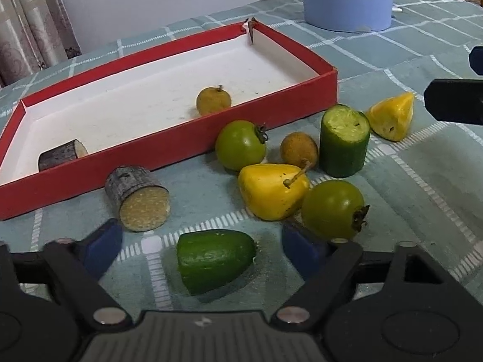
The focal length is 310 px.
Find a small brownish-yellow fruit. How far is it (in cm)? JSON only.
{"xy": [213, 100], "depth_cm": 26.0}
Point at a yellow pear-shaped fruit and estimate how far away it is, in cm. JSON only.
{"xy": [272, 191], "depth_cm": 17.3}
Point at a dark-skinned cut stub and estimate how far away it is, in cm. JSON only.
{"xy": [63, 155], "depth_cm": 21.9}
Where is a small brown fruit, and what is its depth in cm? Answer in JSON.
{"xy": [297, 150], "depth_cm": 19.8}
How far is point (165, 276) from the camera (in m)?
0.166
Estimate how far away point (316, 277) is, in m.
0.074
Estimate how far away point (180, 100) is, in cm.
31.6
